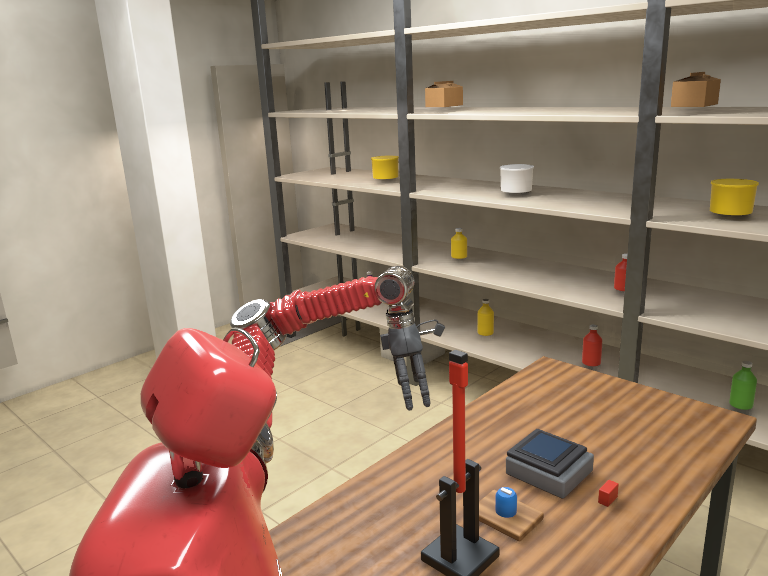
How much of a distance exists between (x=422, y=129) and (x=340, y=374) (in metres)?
1.78

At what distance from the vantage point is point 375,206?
16.258 feet

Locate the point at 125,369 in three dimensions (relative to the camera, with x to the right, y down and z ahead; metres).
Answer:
(-1.865, 0.588, 4.615)

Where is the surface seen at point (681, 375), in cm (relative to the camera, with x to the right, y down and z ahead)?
(156.1, 45.9, 335.7)

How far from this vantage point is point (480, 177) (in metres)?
4.21

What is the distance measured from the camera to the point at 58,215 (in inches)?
167.40

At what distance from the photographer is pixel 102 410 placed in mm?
4043

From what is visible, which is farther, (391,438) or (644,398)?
(391,438)

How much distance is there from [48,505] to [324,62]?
11.600 feet

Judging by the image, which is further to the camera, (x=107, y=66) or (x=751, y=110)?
(x=107, y=66)

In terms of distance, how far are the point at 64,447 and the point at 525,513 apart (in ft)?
9.71

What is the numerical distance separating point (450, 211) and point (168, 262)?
1.91 metres

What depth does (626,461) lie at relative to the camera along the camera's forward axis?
6.284 feet

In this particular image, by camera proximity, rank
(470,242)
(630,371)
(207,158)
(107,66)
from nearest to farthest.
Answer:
(630,371) → (107,66) → (470,242) → (207,158)

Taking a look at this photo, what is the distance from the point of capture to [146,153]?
150.91 inches

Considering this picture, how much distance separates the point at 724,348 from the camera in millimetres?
3410

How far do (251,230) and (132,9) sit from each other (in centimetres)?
195.0

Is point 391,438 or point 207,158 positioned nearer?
point 391,438

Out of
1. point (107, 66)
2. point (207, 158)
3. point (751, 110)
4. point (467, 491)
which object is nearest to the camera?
point (467, 491)

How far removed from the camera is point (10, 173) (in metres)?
4.00

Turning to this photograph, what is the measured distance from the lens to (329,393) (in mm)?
4123

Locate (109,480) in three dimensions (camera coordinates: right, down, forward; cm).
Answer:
(-142.4, 99.9, 331.8)

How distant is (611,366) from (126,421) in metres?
2.87
